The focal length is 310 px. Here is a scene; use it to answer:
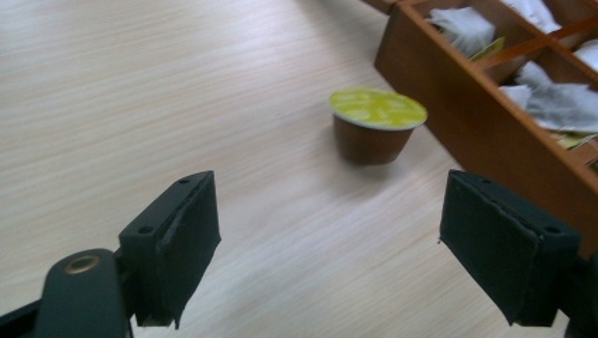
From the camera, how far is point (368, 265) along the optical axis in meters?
0.158

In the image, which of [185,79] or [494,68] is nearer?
[494,68]

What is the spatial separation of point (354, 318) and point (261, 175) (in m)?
0.090

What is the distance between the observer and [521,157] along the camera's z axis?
0.151m

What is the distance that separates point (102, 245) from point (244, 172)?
3.21 inches

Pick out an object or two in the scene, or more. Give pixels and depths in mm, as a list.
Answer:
- pod [378, 124]: 149 mm
- box [485, 141]: 167 mm
- table [177, 104]: 201 mm

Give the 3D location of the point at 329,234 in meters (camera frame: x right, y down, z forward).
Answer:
(0.016, 0.035, 0.165)

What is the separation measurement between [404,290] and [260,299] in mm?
72

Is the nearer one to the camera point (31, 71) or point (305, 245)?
point (305, 245)

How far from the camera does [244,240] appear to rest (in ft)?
0.526

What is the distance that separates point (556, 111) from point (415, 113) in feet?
0.233

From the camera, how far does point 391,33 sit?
0.658 feet

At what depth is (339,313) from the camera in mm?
146

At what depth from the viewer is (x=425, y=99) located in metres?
0.196

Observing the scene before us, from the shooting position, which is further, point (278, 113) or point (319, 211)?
point (278, 113)

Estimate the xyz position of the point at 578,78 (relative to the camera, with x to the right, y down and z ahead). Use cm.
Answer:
(15.6, -5.1, 16.9)

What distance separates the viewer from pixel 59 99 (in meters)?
0.196

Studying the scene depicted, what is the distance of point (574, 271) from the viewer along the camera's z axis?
61 millimetres
